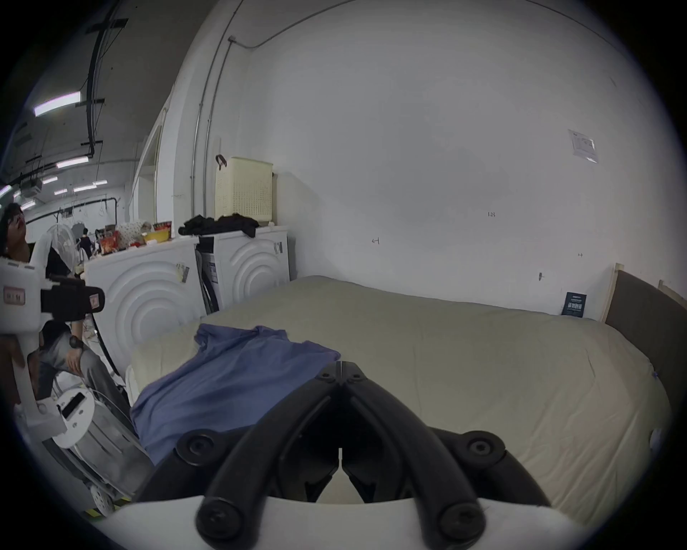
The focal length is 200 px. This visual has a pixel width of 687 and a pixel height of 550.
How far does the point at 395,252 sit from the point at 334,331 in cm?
64.1

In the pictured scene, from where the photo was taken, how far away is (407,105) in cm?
86.9

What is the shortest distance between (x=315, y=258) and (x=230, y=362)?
39.61 inches

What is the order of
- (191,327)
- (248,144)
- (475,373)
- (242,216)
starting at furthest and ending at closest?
(248,144), (242,216), (191,327), (475,373)

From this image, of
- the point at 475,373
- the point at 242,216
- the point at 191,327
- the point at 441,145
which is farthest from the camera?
the point at 242,216

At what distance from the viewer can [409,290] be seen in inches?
44.63

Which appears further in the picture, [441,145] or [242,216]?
[242,216]

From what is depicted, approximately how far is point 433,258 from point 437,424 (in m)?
0.872

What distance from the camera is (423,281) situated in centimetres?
108.2

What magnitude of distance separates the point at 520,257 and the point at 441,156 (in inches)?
26.63

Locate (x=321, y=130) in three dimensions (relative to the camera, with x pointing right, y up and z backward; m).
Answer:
(-0.155, 0.996, -1.163)

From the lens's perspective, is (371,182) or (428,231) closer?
(428,231)

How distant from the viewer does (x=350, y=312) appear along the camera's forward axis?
0.830 m

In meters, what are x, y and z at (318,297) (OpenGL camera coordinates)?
(-0.125, -0.106, -0.988)

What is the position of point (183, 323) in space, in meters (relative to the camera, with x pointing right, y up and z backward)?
(-0.747, -0.224, -0.737)

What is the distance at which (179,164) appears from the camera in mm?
1153

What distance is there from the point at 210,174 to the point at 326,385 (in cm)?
204.4

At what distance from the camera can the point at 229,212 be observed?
111.8 centimetres

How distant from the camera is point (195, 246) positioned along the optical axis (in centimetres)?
78.5

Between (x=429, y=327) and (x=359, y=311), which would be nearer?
(x=429, y=327)

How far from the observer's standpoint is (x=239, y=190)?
3.710ft

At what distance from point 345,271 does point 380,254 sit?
0.271 meters

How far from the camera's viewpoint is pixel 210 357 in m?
0.491
